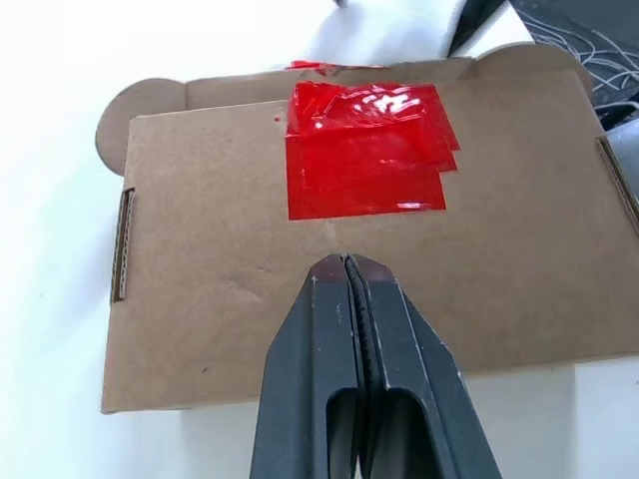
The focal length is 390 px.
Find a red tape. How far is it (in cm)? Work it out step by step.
Position in the image: (363, 150)
Edge pixels: (286, 150), (458, 150)
Apparent size = 458 - 286 = 172 px
Real size ~ 5.3 cm
Distance from the camera = focal length * real size / apparent size = 390 * 5.3 / 172 = 12.0 cm
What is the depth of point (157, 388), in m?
0.096
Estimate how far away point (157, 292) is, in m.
0.106
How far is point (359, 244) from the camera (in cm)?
10.9
